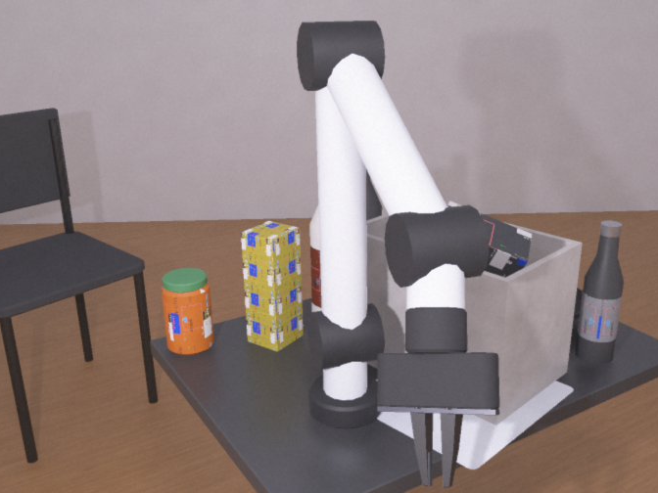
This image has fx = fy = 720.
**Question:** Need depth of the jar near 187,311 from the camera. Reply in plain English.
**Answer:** 1172 millimetres from the camera.

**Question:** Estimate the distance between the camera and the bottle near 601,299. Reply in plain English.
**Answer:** Around 1116 millimetres.

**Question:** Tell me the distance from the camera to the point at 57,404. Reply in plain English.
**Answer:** It's 2215 millimetres away.

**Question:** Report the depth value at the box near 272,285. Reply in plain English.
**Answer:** I'd say 1170 millimetres.

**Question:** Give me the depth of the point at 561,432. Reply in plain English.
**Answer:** Close to 2026 millimetres.

